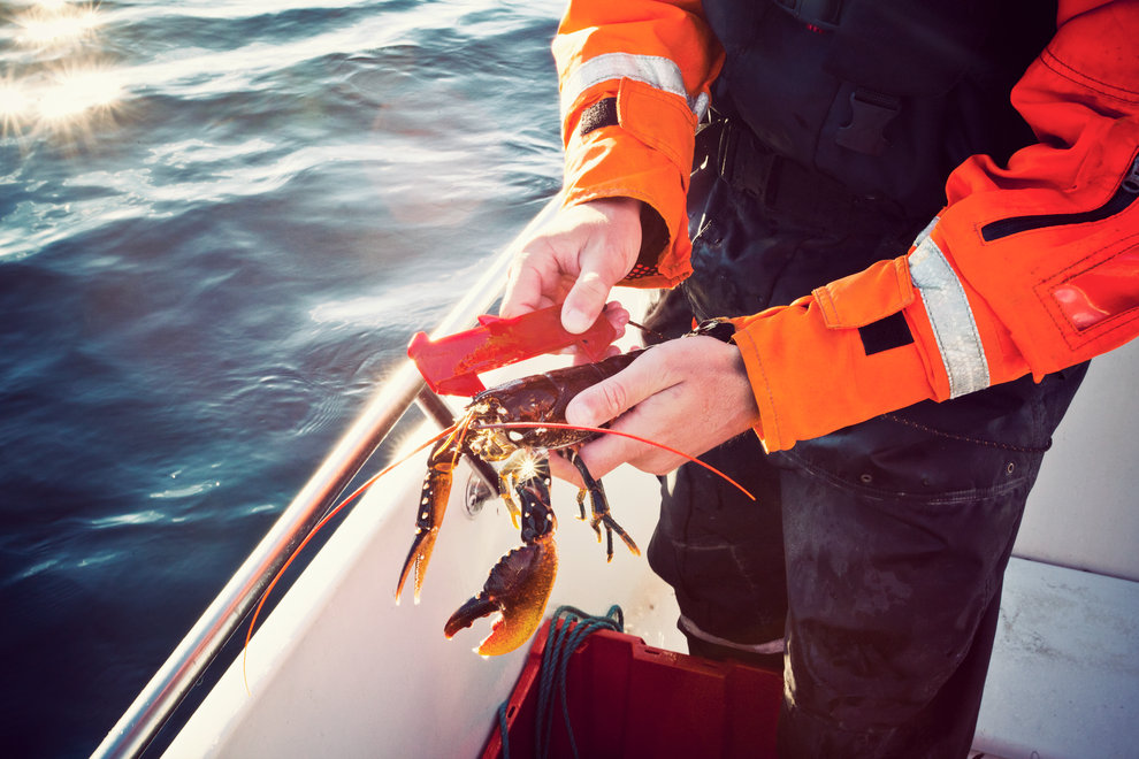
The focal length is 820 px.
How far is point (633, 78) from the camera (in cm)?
65.4
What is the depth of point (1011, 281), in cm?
47.7
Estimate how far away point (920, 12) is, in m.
0.55
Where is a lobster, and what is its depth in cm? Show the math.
Position in the image: (522, 480)
Edges: (243, 666), (702, 328)
Span in the image = sqrt((702 - 243)^2 + (666 - 328)^2) = 570 px
Physical span: about 39.7 cm
Depth = focal length * physical span / span in the image = 820 * 39.7 / 570 = 57.1 cm
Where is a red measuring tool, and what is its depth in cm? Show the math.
Position in the image: (499, 349)
Edges: (417, 365), (612, 326)
Span in the image = sqrt((612 - 417)^2 + (365 - 326)^2) = 199 px
Physical span: about 14.1 cm
Depth = focal length * physical span / span in the image = 820 * 14.1 / 199 = 58.1 cm
